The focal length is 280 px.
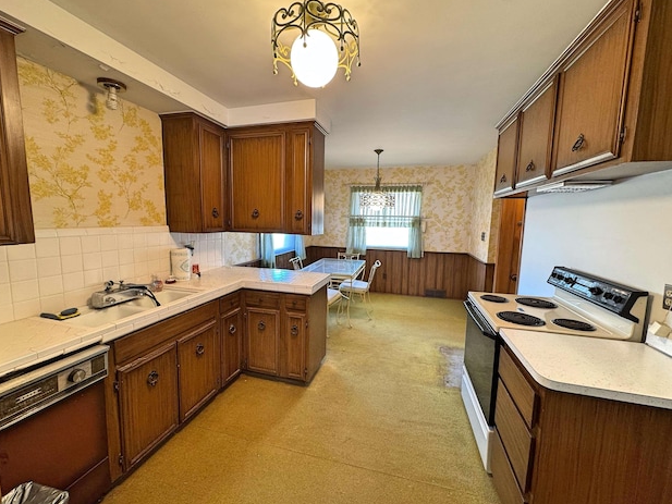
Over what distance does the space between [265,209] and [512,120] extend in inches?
89.7

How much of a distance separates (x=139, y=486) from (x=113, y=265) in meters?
1.37

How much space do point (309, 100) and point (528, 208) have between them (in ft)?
7.27

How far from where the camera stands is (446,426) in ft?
6.86

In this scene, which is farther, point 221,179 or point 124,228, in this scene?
point 221,179

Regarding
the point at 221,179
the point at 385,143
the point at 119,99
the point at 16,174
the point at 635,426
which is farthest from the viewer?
the point at 385,143

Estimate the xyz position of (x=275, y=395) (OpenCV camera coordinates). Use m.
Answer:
(-0.51, 1.19, 2.37)

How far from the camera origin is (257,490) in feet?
5.10

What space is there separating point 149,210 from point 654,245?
323cm

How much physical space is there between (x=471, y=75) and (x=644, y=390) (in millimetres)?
1927

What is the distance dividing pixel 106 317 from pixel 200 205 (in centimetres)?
108

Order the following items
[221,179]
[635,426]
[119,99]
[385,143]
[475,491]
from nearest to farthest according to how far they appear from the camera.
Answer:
[635,426] < [475,491] < [119,99] < [221,179] < [385,143]

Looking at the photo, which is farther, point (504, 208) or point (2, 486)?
point (504, 208)

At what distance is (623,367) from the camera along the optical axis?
120 cm

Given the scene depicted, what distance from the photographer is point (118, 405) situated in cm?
151

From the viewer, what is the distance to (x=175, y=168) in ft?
7.89

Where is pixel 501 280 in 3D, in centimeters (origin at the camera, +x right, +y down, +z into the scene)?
(226, 38, 392)

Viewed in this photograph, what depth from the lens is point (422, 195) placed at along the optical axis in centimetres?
531

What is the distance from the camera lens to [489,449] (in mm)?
1674

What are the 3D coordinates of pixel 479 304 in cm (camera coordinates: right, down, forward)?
(102, 37, 205)

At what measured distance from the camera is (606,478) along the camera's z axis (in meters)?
1.10

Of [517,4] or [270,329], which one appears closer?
[517,4]

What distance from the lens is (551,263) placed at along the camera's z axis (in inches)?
89.3
